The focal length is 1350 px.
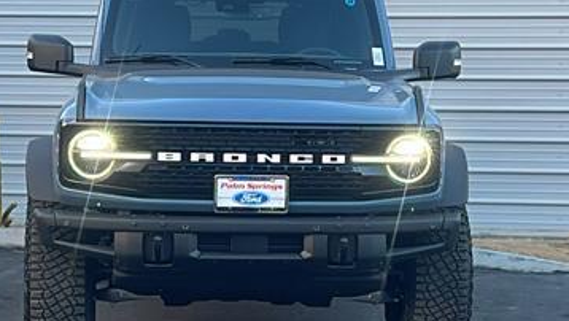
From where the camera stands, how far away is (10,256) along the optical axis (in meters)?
11.2

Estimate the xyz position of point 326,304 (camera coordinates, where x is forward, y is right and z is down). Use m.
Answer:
(6.48, 0.20, 0.69)

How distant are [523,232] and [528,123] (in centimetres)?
103

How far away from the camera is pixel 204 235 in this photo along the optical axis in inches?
232

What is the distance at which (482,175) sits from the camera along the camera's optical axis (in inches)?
501

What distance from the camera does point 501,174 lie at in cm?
1270

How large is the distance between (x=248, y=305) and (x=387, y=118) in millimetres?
2960

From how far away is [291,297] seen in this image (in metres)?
6.28

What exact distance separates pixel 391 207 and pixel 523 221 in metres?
6.91

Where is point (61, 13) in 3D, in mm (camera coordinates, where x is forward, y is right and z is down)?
(12894, -2134, -1405)

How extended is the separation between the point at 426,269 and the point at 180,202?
1.30 meters

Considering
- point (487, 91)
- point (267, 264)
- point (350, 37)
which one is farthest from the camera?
point (487, 91)

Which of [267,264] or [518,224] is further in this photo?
[518,224]

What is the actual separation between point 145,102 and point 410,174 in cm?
124

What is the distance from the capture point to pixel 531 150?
12.7m

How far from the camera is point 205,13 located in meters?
7.51

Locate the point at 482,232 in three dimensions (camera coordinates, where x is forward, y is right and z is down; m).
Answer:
(12.70, 1.85, 0.68)

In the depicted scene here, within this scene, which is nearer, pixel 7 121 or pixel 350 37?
pixel 350 37

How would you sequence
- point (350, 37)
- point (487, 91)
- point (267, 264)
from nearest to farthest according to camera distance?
point (267, 264), point (350, 37), point (487, 91)

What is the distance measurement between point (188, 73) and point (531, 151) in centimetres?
661

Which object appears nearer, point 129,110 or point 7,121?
point 129,110

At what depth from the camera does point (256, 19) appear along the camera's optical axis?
7.52 metres

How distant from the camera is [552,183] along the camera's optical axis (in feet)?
41.6
